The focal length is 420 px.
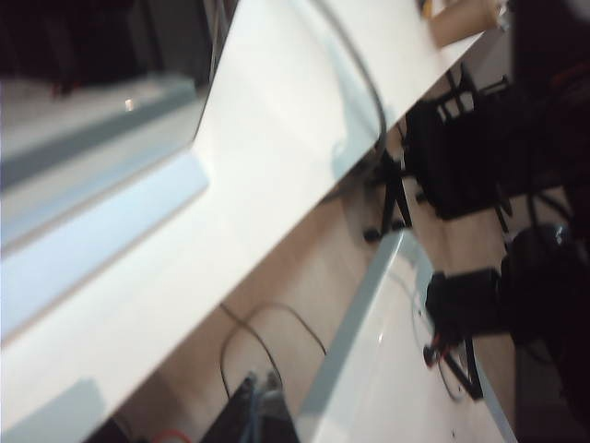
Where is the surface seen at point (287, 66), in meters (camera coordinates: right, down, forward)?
(-0.011, -0.108, 0.291)

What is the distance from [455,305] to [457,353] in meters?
0.058

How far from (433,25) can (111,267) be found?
0.710 metres

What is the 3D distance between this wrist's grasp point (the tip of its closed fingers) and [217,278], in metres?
0.103

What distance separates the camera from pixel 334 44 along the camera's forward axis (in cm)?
36.6

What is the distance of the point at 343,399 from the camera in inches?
9.88

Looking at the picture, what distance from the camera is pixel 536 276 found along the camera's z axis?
0.335 m

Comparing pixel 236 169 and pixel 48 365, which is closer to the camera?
pixel 48 365

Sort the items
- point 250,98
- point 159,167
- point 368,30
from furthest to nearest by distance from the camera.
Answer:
point 368,30, point 250,98, point 159,167

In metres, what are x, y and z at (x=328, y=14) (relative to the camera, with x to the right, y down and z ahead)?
(0.023, -0.184, 0.371)

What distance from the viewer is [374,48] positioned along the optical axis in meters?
0.456

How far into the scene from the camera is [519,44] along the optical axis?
28.1cm

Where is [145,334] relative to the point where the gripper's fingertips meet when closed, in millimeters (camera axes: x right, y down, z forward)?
(-50, 4, 62)

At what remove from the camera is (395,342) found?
32.4 centimetres

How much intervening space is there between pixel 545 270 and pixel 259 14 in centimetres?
28.4

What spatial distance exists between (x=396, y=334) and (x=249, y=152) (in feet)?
0.625

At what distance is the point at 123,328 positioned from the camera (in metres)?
0.151

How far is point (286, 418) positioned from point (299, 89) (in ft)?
0.835

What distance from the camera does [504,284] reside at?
14.31 inches

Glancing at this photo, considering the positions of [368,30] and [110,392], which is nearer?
[110,392]

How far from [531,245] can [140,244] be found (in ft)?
1.037

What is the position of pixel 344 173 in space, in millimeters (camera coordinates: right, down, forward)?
(32, -38, 326)

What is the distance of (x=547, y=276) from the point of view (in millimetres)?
327

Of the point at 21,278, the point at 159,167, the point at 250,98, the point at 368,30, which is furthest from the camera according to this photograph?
the point at 368,30

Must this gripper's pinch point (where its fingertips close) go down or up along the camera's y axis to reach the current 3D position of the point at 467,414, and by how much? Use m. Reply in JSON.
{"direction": "down", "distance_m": 0.146}

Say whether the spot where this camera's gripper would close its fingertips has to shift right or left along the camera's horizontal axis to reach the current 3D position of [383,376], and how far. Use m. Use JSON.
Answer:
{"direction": "right", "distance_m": 0.066}

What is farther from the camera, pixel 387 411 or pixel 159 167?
pixel 387 411
